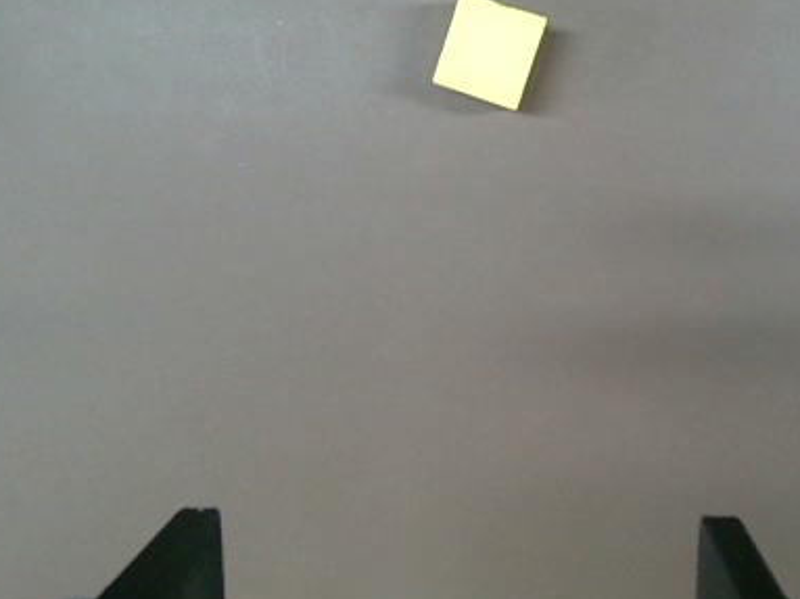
Input: Give the up/down error between the gripper's forward axis and the yellow cube @ <489, 51>, measured in the wrist camera view. (in millimeters) Roughly is fine. Write numbers in words.
Output: one hundred sixty-two millimetres up
Input: What is the depth gap between the gripper fingertips and the yellow cube @ <489, 51>, along the approach direction only in millimeters? Roughly is fine. Write numbers in words.
Output: three hundred eighty-three millimetres
